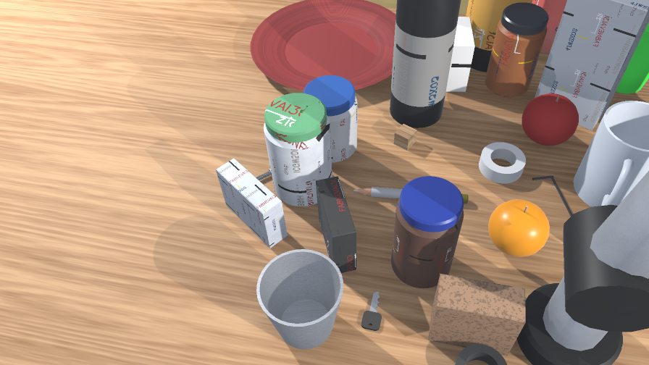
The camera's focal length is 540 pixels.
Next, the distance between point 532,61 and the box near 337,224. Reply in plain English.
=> The real-world distance between point 532,61 and the box near 337,224 is approximately 0.389 m.
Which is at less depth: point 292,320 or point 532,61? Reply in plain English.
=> Measured from the camera, the closer of point 292,320 and point 532,61 is point 292,320.
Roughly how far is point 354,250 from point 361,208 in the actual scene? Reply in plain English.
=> The straight-line distance between point 354,250 and point 361,208 is 0.098 m.
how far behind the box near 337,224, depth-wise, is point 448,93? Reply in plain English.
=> The depth of point 448,93 exceeds that of the box near 337,224 by 0.240 m.
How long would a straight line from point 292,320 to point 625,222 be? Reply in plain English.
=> A string stretched from point 292,320 to point 625,222 would measure 0.335 m.
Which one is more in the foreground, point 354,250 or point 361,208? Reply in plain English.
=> Comparing point 354,250 and point 361,208, the smaller distance from the camera belongs to point 354,250.
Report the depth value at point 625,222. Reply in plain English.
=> The image puts point 625,222 at a depth of 0.389 m.
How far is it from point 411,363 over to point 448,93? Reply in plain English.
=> The estimated distance from point 448,93 to point 411,363 is 0.422 m.
